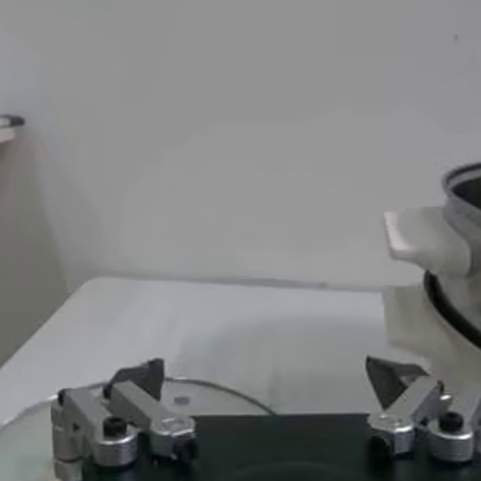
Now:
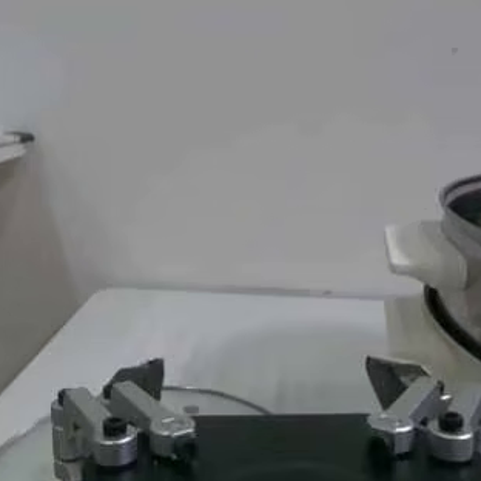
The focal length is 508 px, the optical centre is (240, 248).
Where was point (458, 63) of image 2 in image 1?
[460, 51]
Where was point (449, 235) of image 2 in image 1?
[452, 220]
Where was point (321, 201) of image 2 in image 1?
[318, 190]
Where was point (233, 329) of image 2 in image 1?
[226, 319]
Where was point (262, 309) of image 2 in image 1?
[256, 299]
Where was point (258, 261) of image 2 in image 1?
[252, 251]
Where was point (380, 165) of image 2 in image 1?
[378, 155]
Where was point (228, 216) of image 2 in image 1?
[223, 205]
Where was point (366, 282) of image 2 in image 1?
[362, 274]
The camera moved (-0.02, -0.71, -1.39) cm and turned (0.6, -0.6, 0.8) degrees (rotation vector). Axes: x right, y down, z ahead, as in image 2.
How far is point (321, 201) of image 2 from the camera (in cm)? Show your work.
Match in image 1: (318, 190)
Lens distortion: small
Without the rotation = (318, 190) rotated by (-0.6, 0.6, -0.8) degrees = (323, 194)
Parallax in y = 194 - 201 = -7 px, too small to triangulate
Depth by eye ~ 67.1 cm
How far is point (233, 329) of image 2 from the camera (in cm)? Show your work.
Match in image 1: (226, 319)
Lens distortion: small
Without the rotation = (226, 319) rotated by (-0.6, 0.6, -0.8) degrees = (232, 325)
Parallax in y = 325 - 329 = -4 px, too small to triangulate
Depth by eye ~ 62.7 cm
